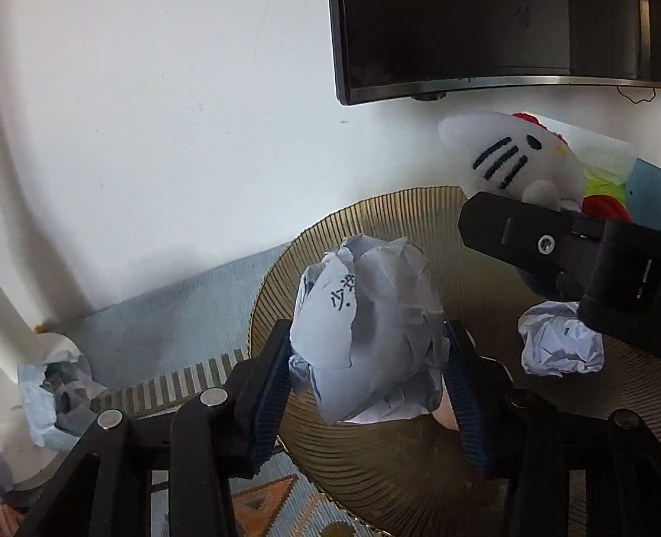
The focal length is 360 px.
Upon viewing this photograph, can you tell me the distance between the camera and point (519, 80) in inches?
9.03

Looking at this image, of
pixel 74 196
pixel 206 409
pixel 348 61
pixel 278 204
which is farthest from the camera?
pixel 278 204

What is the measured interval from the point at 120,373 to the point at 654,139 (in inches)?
39.75

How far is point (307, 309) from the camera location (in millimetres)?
100

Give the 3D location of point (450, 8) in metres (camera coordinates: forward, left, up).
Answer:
(0.185, -0.077, 0.171)

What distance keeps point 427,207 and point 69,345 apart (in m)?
0.320

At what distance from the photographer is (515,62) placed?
221 mm

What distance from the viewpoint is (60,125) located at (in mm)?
219

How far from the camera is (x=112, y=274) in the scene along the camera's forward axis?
309mm

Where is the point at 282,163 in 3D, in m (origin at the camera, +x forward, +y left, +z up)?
(0.319, 0.044, 0.094)

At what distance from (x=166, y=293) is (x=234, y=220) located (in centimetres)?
9.7

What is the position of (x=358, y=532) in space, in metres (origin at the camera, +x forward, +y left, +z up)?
(0.158, -0.011, -0.144)

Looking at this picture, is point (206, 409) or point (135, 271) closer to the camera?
point (206, 409)

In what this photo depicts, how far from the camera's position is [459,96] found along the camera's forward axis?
340mm

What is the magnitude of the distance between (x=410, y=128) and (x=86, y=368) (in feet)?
1.249

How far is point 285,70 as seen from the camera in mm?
272

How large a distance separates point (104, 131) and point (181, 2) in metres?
0.119

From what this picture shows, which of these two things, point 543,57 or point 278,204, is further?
point 278,204

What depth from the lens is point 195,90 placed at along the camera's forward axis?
0.253 metres

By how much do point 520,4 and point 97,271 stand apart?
43.8cm

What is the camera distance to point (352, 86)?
0.198 meters

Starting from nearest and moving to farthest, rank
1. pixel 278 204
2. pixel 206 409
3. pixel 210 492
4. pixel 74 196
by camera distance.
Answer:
1. pixel 210 492
2. pixel 206 409
3. pixel 74 196
4. pixel 278 204
